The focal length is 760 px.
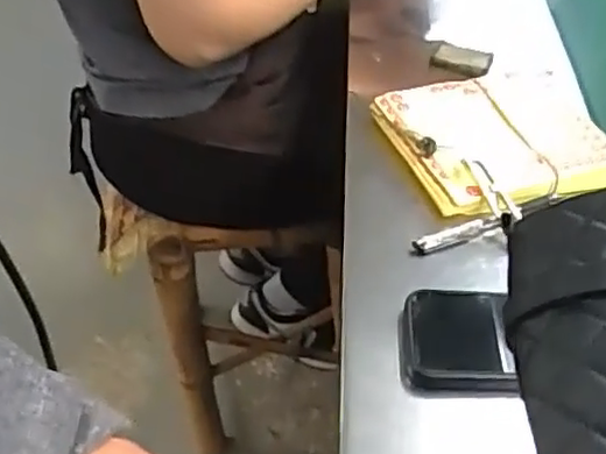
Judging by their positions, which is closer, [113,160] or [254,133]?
[254,133]

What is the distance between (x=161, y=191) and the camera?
102.4 cm

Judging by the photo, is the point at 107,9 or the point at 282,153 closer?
the point at 107,9

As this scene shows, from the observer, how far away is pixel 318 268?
128.6cm

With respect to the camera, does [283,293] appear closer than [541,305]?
No

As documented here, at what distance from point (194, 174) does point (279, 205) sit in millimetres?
125

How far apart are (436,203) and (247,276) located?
73.4cm

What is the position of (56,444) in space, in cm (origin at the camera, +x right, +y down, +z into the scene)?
(-9.8, 8.9, 32.2)

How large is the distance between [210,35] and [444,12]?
0.696 metres

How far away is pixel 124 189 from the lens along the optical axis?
3.346 feet

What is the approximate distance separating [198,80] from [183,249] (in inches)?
9.40

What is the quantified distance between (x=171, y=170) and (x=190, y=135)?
0.327ft

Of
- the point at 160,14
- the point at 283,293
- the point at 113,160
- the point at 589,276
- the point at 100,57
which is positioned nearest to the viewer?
the point at 589,276

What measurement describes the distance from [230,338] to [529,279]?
85.3cm

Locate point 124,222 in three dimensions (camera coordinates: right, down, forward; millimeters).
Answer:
(-234, -3, 1071)

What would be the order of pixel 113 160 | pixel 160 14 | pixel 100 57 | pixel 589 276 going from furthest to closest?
pixel 113 160 > pixel 100 57 > pixel 160 14 > pixel 589 276

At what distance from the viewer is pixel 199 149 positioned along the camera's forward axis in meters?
0.898

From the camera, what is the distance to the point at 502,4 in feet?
4.047

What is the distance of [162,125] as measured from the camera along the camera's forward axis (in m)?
0.870

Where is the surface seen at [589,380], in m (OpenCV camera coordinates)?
(0.107, 0.058, 0.269)

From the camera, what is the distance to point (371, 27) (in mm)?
1100

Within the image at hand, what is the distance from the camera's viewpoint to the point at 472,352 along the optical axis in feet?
1.645

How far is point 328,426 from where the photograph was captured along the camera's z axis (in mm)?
1340
